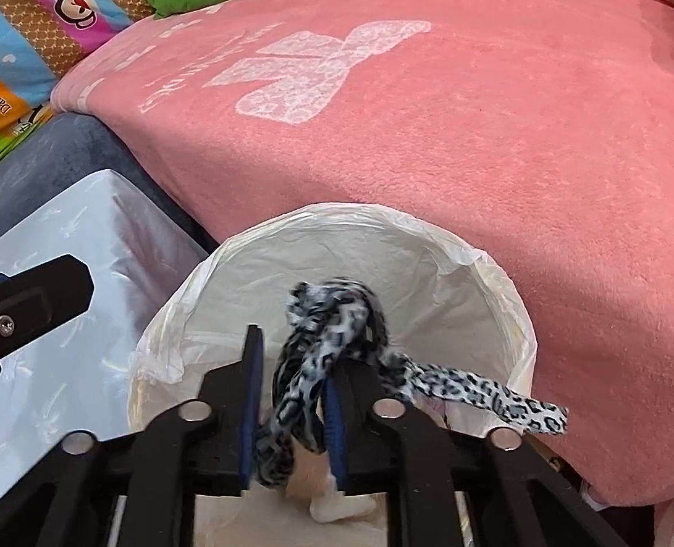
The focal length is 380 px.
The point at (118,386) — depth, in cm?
24.0 cm
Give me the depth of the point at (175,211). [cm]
63.7 cm
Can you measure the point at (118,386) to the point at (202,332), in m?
0.079 m
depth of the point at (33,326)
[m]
0.076 m
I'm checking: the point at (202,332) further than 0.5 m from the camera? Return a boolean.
False
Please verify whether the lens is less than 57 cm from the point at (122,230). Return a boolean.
True
